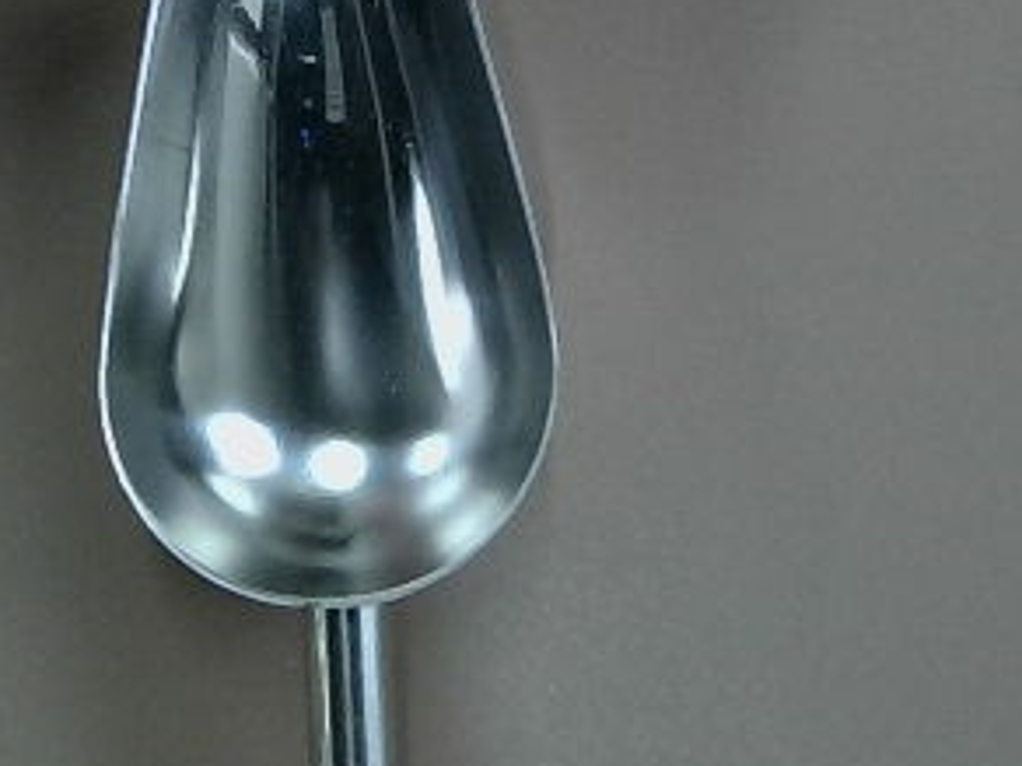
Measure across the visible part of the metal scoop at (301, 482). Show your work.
True size ~ 8.4 cm
Edges: (116, 466), (516, 502)
Size in the image = sqrt((516 - 116)**2 + (502 - 466)**2) = 402 px
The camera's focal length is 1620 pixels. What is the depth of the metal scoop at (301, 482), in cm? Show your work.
Distance = focal length * true size / size in the image = 1620 * 8.4 / 402 = 33.9 cm
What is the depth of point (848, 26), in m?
0.369
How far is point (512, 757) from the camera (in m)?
0.389
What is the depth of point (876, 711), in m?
0.385
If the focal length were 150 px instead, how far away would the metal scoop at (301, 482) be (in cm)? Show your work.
Distance = focal length * true size / size in the image = 150 * 8.4 / 402 = 3.1 cm
